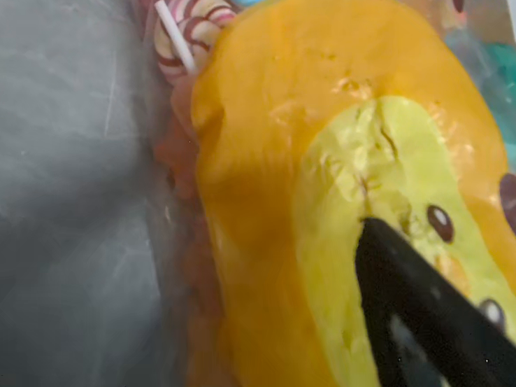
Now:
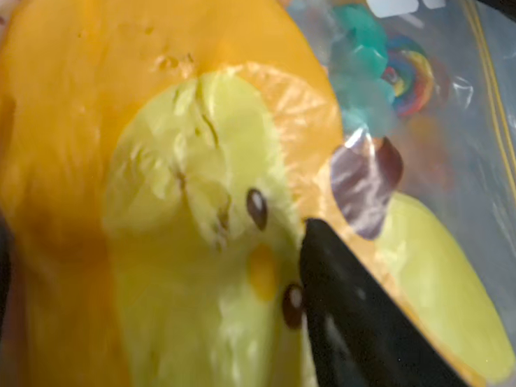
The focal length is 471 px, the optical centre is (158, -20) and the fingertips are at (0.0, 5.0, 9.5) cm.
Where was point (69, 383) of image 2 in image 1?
[272, 355]
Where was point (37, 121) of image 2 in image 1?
[240, 127]
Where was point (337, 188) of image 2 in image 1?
[509, 213]
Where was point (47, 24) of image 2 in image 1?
[247, 48]
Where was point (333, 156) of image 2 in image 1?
[502, 183]
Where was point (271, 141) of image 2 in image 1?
[446, 162]
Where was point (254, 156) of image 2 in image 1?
[432, 174]
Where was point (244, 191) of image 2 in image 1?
[424, 204]
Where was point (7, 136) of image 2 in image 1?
[214, 138]
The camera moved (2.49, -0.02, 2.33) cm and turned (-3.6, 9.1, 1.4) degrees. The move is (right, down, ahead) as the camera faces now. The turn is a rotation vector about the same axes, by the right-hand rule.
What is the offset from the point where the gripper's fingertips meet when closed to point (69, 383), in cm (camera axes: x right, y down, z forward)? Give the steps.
Same point in image 1: (272, 355)
Lens distortion: small
Corrected for the turn = (272, 355) rotated by (3.6, -9.1, -1.4) degrees = (200, 298)
Parallax in x = 200 - 69 = 131 px
Pixels from centre = 200 - 158 = 42 px
Depth = (focal length × move right - pixels from centre × move ahead) / parallax = (471 × 2.49 - 42 × 2.33) / 131 = (1172.79 - 97.86) / 131 = 1074.93 / 131 = 8.2 cm
Right of the camera ≈ -1.5 cm
Down from the camera ≈ 6.6 cm
Offset = (right, down, depth) - fingertips = (-1.5, 6.6, 8.2) - (0.0, 5.0, 9.5) = (-1.5, 1.6, -1.3) cm
Between the fingers? yes
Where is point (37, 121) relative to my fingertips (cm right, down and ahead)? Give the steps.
Same point in image 1: (240, 127)
Lens distortion: small
Corrected for the turn = (240, 127) rotated by (3.6, -9.1, -1.4) degrees = (167, 92)
Parallax in x = 167 - 37 = 130 px
Pixels from centre = 167 - 158 = 9 px
Depth = (focal length × move right - pixels from centre × move ahead) / parallax = (471 × 2.49 - 9 × 2.33) / 130 = (1172.79 - 20.97) / 130 = 1151.82 / 130 = 8.9 cm
Right of the camera ≈ -2.3 cm
Down from the camera ≈ 2.5 cm
Offset = (right, down, depth) - fingertips = (-2.3, 2.5, 8.9) - (0.0, 5.0, 9.5) = (-2.3, -2.5, -0.6) cm
Between the fingers? no
